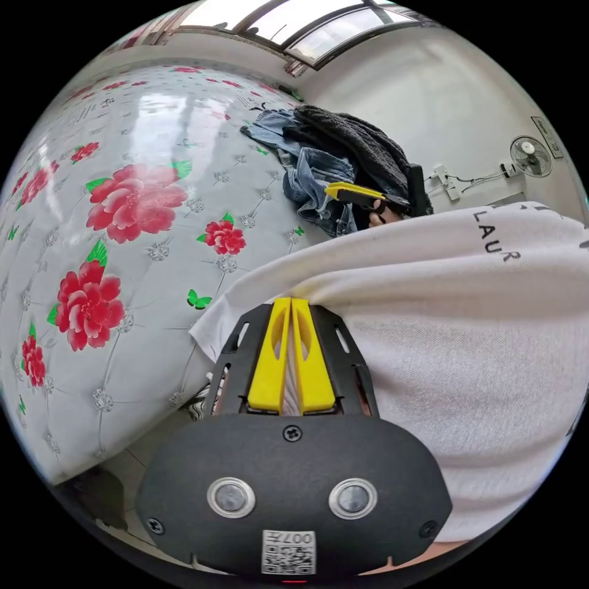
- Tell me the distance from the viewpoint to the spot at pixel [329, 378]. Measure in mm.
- 70 mm.
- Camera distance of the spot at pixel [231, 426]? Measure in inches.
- 1.8 in.
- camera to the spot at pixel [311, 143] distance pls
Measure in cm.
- 37.9 cm.
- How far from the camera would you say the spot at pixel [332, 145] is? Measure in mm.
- 411 mm.
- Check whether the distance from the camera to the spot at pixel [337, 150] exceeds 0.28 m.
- Yes.
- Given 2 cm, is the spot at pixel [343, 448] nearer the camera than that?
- No.
